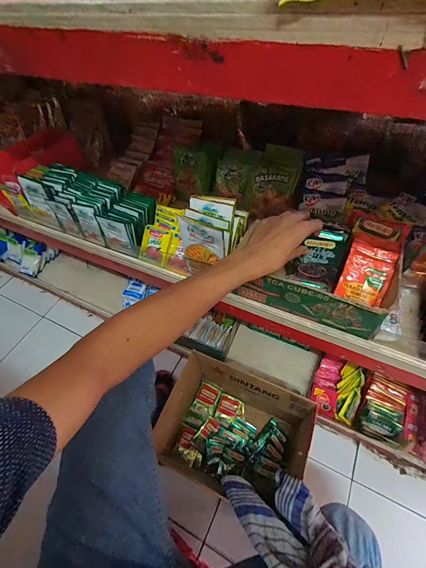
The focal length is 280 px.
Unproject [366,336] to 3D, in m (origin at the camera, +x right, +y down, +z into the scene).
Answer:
(0.250, 0.085, 0.452)

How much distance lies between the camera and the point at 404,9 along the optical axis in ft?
0.577

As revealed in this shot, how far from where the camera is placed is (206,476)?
761 mm

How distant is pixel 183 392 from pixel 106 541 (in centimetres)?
33.0

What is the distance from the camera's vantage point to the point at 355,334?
0.462 meters

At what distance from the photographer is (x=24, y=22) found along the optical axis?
0.302 m

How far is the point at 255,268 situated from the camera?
1.313 ft

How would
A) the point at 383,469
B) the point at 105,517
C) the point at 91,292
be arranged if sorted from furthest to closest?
the point at 91,292 > the point at 383,469 > the point at 105,517

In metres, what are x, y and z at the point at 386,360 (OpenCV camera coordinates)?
(0.285, 0.126, 0.457)

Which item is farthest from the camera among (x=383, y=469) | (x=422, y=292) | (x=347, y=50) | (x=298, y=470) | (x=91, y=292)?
(x=91, y=292)

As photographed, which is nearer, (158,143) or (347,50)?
(347,50)

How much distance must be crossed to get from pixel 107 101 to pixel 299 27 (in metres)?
0.805

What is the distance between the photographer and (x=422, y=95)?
201 millimetres

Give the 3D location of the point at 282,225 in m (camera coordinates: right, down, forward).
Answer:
(0.105, -0.087, 0.419)

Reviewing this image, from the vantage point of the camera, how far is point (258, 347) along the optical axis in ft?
3.053

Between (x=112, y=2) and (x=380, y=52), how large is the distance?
0.752 feet

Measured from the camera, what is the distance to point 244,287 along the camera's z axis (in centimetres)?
51.9

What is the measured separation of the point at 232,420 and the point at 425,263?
649 mm

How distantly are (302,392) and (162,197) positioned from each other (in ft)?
2.228

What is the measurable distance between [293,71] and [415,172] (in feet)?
1.730

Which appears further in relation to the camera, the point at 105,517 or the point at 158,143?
the point at 158,143

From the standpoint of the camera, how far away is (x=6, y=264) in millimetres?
1241

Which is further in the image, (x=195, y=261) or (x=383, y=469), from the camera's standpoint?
(x=383, y=469)
